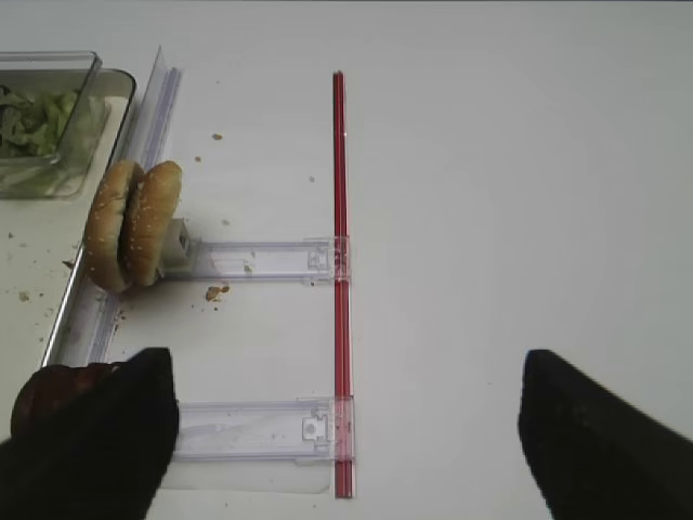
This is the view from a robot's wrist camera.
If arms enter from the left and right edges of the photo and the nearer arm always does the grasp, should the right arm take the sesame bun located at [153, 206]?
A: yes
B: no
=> B
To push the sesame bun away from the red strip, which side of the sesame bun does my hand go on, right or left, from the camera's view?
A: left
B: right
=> B
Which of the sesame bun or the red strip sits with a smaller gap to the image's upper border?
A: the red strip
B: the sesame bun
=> B
